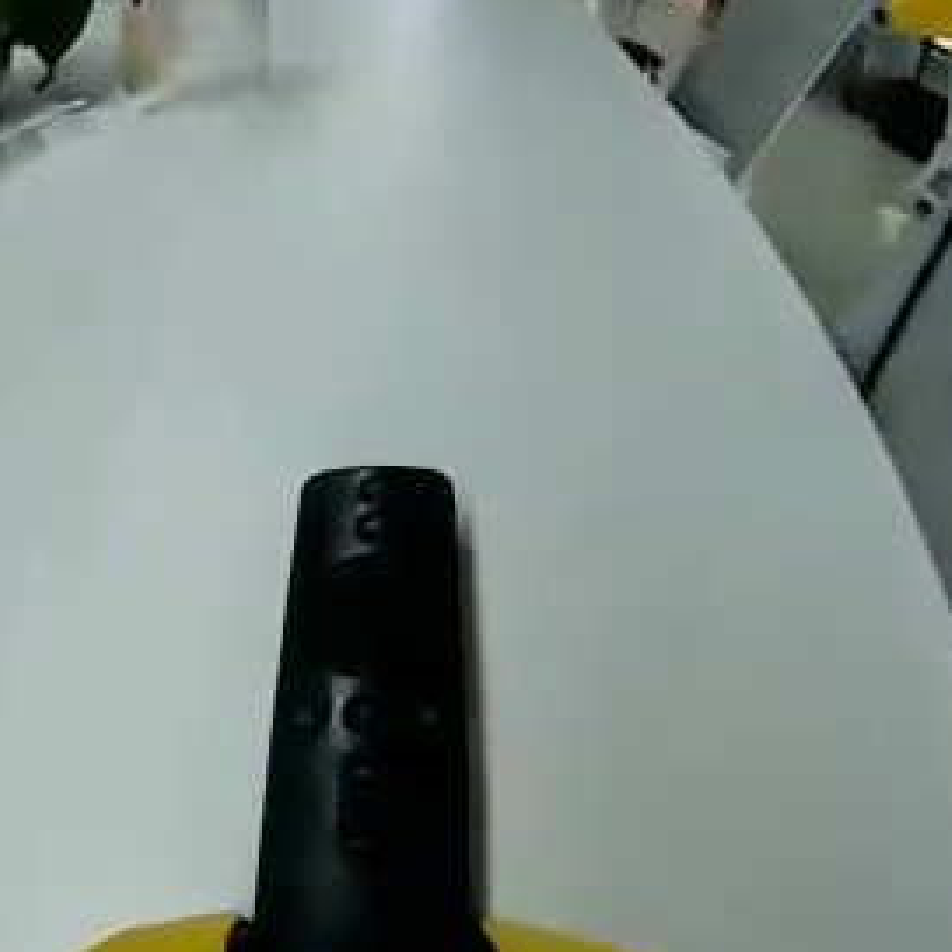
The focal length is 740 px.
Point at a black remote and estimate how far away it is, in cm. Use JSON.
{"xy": [358, 950], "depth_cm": 10.2}
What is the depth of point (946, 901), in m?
0.118
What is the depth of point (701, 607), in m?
0.171
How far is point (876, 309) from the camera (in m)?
0.234
